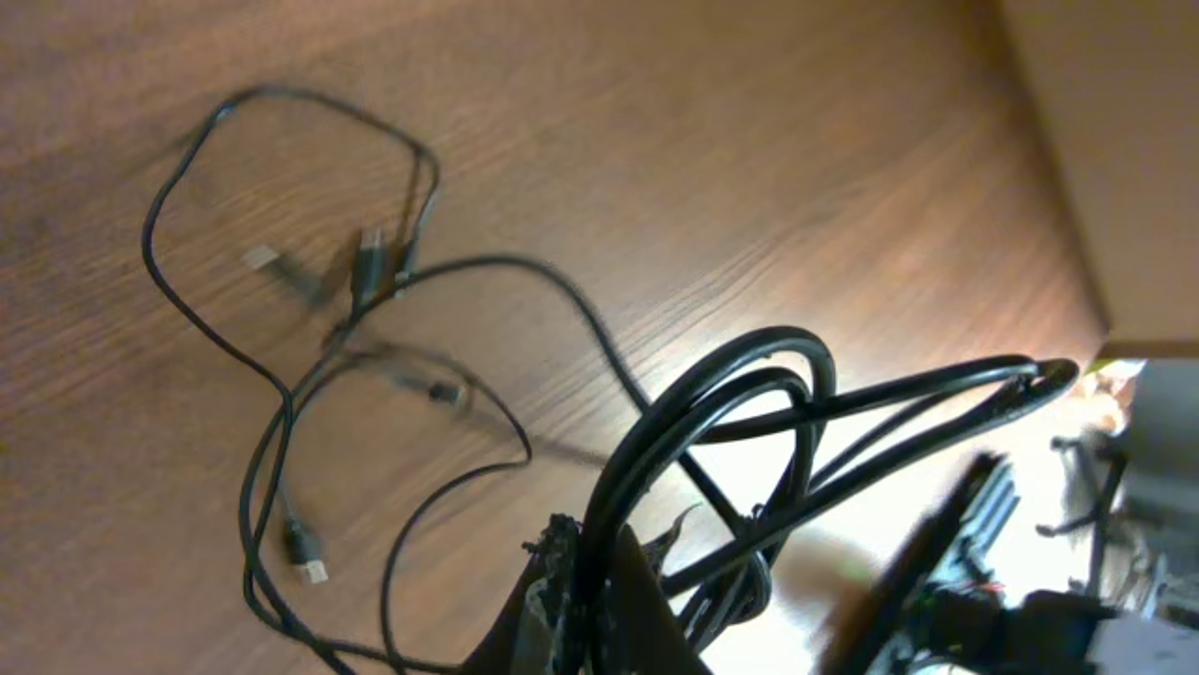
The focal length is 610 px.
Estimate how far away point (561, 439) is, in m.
0.403
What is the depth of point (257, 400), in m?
0.317
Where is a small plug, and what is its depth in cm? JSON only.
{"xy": [302, 544], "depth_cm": 32.3}
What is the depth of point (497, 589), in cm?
37.6
